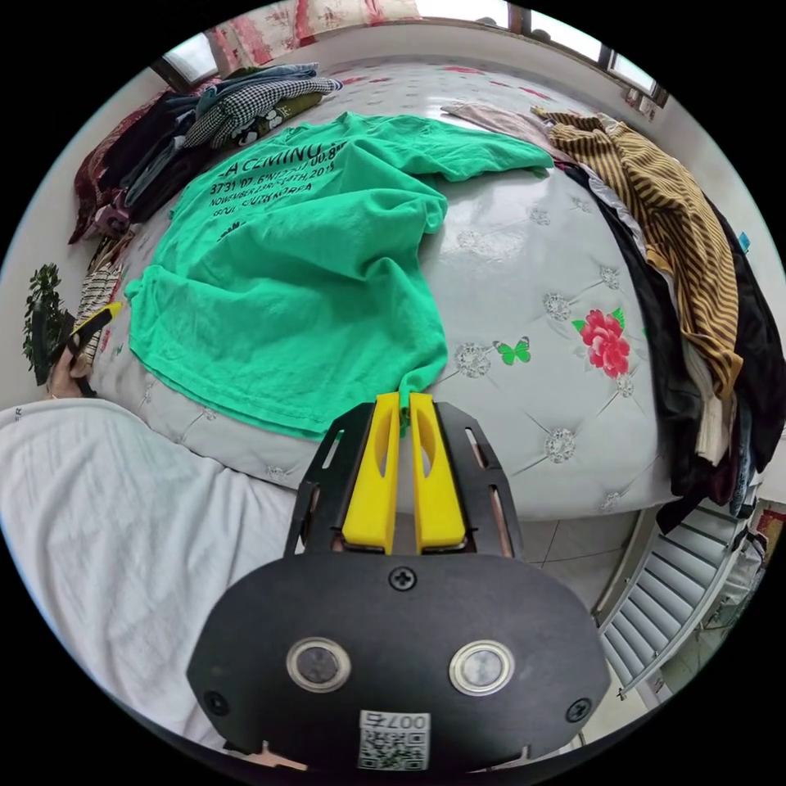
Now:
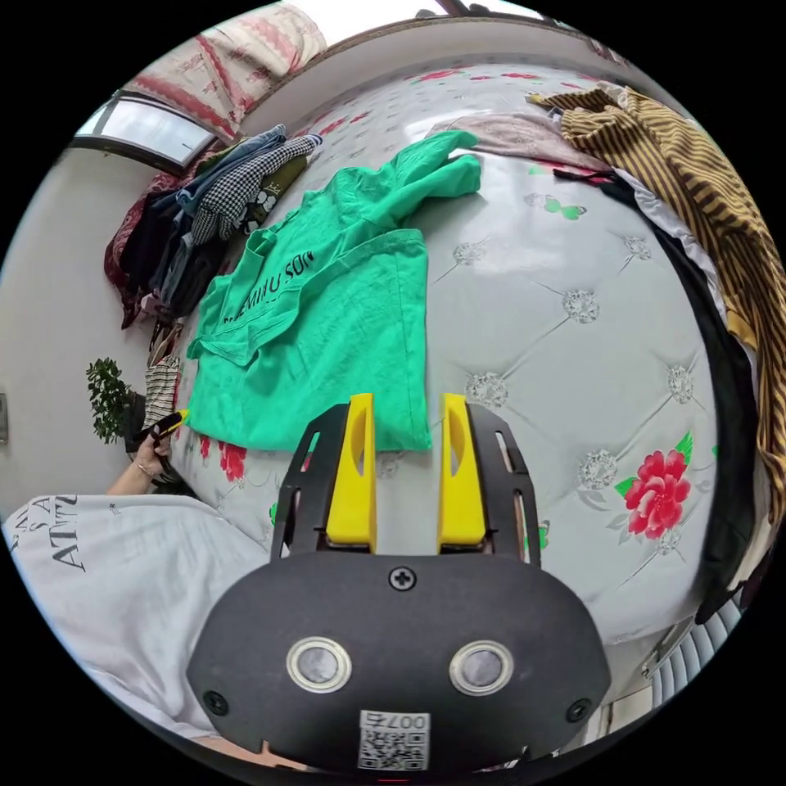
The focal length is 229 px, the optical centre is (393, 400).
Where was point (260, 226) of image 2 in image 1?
[258, 139]
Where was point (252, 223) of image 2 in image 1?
[252, 135]
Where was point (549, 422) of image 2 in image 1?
[519, 268]
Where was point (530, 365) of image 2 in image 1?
[503, 235]
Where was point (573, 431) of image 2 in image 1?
[536, 278]
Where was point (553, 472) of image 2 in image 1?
[526, 300]
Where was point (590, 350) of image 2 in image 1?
[544, 239]
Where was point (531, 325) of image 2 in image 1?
[504, 216]
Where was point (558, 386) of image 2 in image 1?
[523, 251]
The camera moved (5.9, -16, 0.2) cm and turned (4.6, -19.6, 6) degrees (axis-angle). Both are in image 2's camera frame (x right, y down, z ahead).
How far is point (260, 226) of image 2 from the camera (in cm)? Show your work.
In image 1: (258, 139)
Lens distortion: too large to triangulate
Depth by eye ≈ 46.6 cm
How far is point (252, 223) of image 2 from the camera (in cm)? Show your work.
In image 1: (252, 135)
Lens distortion: too large to triangulate
Depth by eye ≈ 44.5 cm
